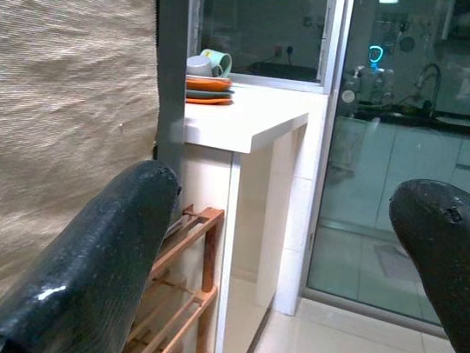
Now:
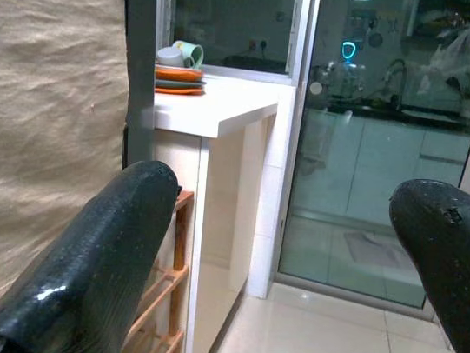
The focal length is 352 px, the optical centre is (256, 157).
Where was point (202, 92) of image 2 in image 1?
[231, 102]
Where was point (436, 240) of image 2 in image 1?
on the gripper
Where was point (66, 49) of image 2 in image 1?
[93, 64]
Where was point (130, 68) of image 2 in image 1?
[160, 82]
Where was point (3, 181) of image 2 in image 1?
[23, 214]
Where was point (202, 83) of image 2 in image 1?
[230, 93]
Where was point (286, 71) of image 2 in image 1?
[317, 79]
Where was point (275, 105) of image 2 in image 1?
[306, 115]
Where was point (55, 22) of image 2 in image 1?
[81, 35]
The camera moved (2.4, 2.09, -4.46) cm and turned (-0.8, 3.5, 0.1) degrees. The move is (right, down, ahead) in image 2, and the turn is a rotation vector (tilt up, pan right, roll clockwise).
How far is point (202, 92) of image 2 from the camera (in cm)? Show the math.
Match in image 1: (231, 102)
Lens distortion: small
With the camera's turn undone = (231, 102) rotated by (0.8, -3.5, -0.1) degrees = (209, 97)
Disparity in x = 209 - 202 = 7 px, too small to triangulate
Depth by eye ≈ 107.5 cm
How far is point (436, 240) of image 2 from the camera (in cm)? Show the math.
Match in image 1: it moves with the camera, so can't triangulate
Depth by eye ≈ 7.9 cm
